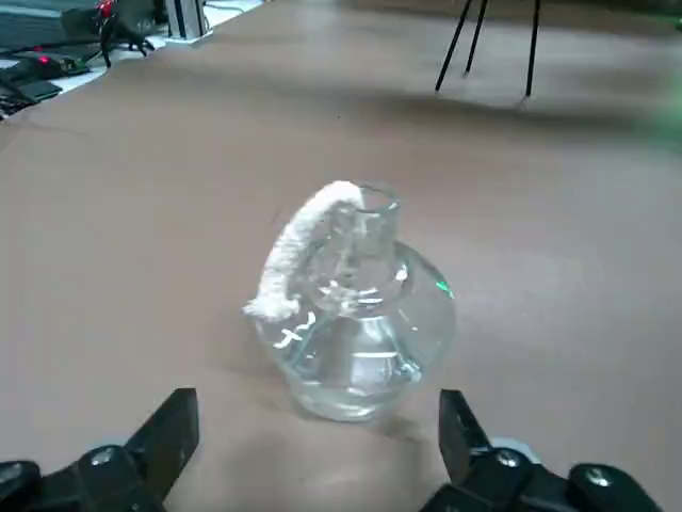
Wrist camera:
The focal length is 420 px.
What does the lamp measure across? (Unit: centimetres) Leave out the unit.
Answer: 7.5
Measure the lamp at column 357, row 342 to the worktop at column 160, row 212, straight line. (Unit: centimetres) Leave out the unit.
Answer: 18.9
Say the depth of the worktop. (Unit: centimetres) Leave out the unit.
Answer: 28.1
